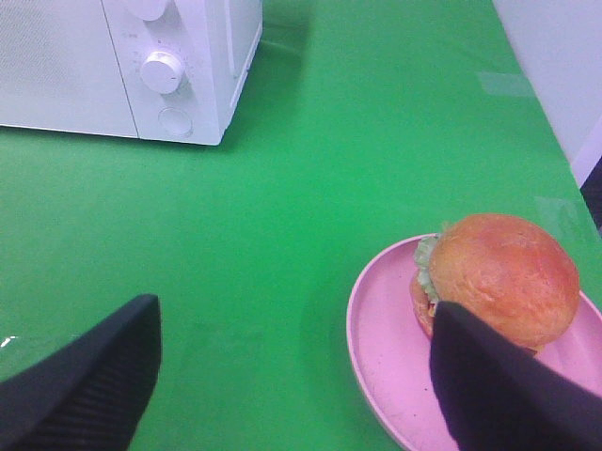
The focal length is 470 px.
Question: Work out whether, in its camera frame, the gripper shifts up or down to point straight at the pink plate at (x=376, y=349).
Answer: Down

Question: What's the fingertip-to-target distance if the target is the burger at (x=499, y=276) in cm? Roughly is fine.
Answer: Approximately 22 centimetres

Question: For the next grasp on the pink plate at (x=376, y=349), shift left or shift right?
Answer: Right

